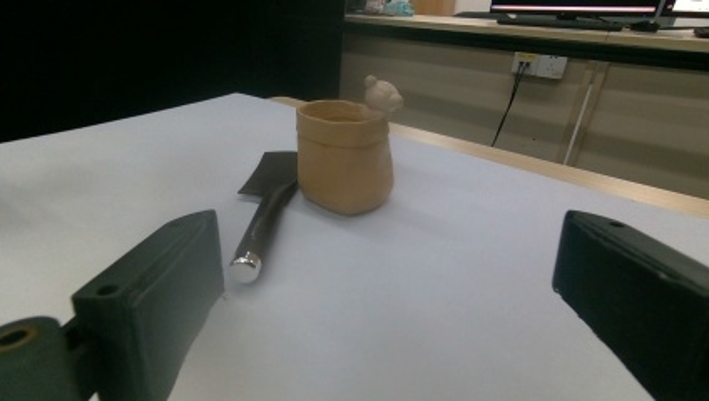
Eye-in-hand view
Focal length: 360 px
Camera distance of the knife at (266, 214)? 272 millimetres
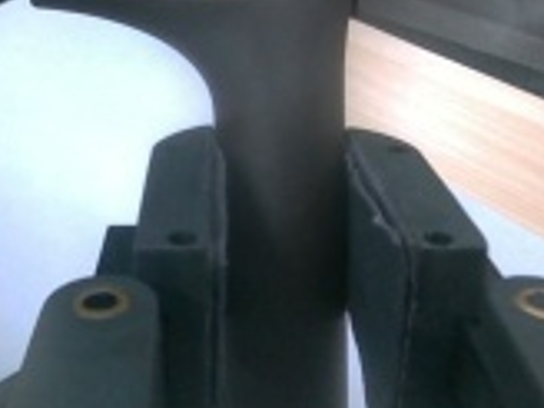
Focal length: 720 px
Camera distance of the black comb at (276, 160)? 87 millimetres
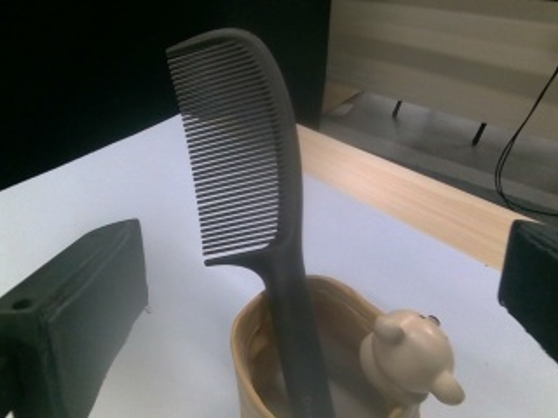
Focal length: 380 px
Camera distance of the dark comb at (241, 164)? 167 millimetres
